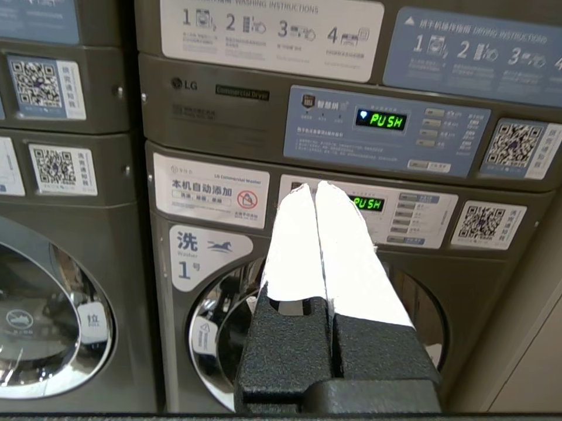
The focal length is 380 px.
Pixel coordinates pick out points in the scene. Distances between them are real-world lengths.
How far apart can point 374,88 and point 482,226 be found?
30.6 centimetres

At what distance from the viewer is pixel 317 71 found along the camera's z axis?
1.665ft

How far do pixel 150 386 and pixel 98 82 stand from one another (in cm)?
74.8

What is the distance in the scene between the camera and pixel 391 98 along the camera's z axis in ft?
1.70

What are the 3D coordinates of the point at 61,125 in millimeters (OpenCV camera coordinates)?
(-343, -133, 592)

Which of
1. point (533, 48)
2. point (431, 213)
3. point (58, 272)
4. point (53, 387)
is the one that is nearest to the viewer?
point (533, 48)

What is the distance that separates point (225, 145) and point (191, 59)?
0.13 meters

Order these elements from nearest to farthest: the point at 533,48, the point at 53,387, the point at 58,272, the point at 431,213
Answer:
the point at 533,48 → the point at 431,213 → the point at 58,272 → the point at 53,387

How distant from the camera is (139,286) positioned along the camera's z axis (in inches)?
31.07

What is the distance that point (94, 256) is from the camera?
72.6cm

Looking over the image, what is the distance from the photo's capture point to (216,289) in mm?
724

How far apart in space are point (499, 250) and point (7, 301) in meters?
0.97

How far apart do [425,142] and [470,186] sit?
0.11 m

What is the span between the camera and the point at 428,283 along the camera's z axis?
69.4cm

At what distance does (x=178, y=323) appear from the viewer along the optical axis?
78.6 centimetres

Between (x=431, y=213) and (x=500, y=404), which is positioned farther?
(x=500, y=404)

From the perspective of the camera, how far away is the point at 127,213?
2.287ft

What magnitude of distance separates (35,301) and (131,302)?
19.5 cm

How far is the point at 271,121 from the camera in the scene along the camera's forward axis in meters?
0.55

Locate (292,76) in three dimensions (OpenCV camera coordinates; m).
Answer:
(0.015, -0.181, 0.514)

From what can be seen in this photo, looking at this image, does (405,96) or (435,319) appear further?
(435,319)

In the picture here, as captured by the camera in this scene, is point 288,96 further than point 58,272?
No

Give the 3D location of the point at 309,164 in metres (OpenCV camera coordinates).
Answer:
(0.043, -0.069, 0.575)
